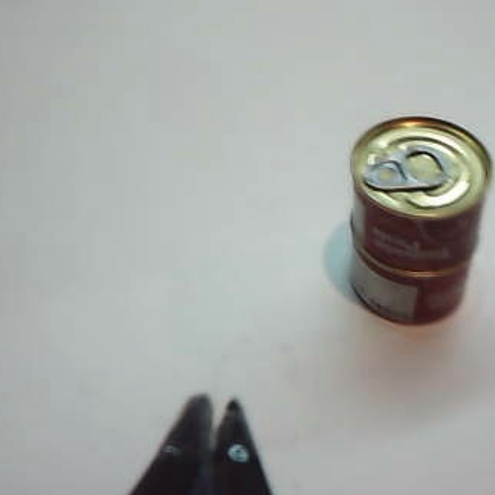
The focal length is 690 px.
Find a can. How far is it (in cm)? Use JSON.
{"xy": [420, 170], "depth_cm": 26.4}
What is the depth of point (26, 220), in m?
0.35
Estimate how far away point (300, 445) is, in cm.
26.4
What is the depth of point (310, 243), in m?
0.33
